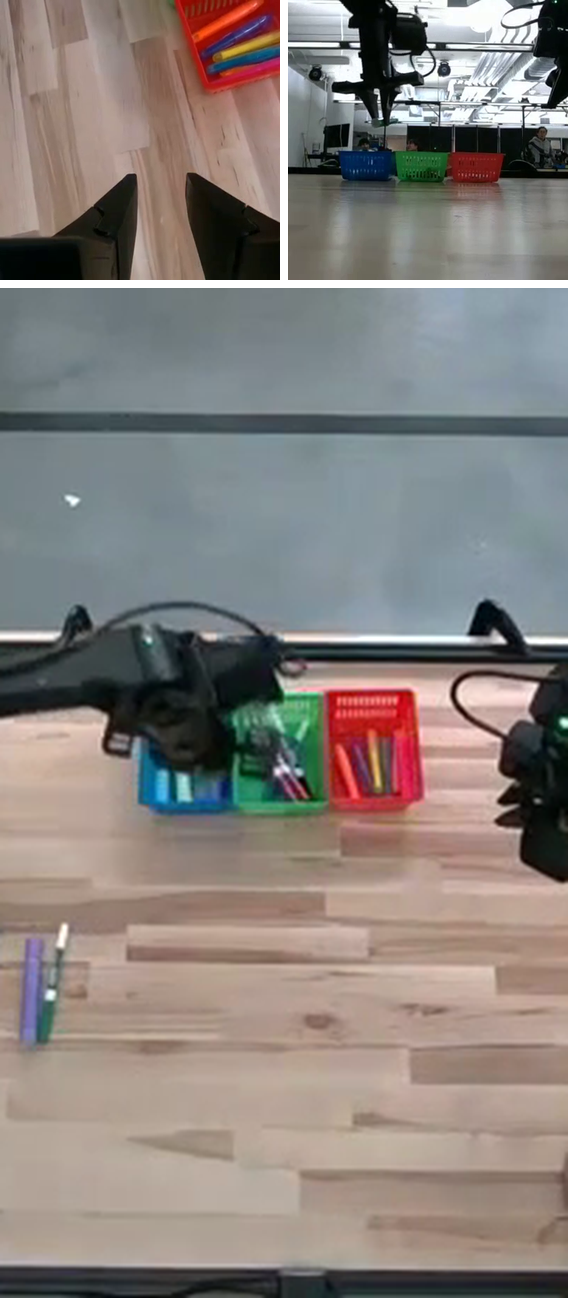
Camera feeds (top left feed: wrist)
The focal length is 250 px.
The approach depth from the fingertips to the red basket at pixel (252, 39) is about 18.7 cm.
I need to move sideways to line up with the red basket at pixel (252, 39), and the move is 10.5 cm to the right.
